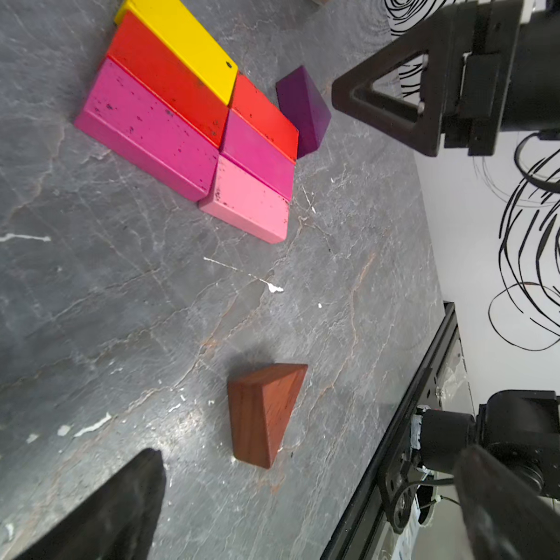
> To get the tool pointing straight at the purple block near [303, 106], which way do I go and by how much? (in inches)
Left by 0.1 inches / up by 3.7 inches
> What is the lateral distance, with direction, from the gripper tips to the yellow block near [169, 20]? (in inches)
Left by 2.8 inches
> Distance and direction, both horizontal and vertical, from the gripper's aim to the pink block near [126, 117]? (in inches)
Left by 3.1 inches / up by 3.4 inches
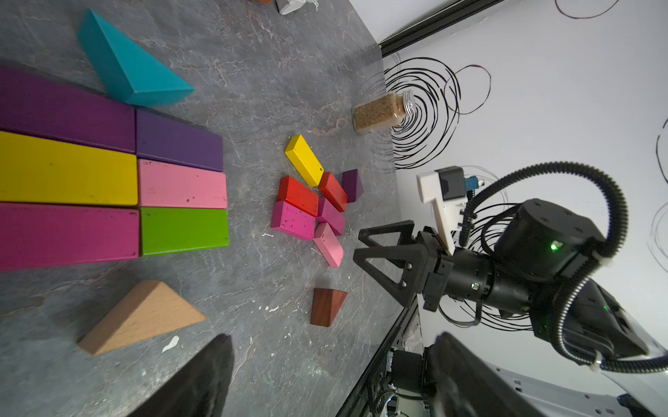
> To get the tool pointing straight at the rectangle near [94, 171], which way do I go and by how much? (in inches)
Left by 5.2 inches / up by 1.9 inches
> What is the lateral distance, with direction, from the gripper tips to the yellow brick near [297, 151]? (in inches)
Left by 1.6 inches
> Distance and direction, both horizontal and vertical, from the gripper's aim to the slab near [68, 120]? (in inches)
Left by 5.5 inches / up by 2.8 inches
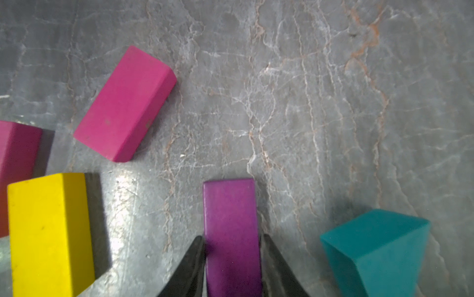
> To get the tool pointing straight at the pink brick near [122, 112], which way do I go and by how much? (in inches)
Left by 2.5 inches / up by 2.5 inches
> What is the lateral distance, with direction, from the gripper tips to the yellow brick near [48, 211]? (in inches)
Left by 3.8 inches
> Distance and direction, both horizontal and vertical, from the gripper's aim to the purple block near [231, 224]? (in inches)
Left by 0.0 inches / up by 0.6 inches
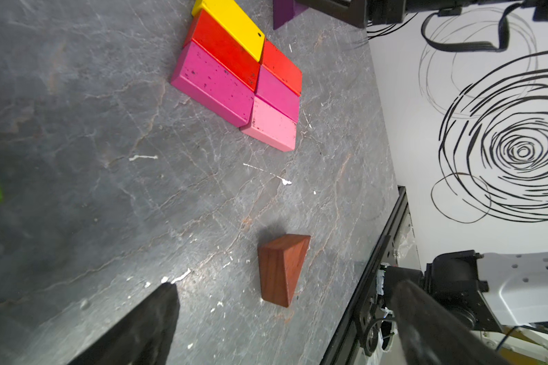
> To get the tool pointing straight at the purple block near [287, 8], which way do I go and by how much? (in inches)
Right by 0.2 inches / up by 4.4 inches
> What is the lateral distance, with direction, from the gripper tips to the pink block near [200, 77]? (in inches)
Left by 2.2 inches
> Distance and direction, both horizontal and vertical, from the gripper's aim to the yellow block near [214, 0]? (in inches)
Left by 2.1 inches / up by 4.4 inches
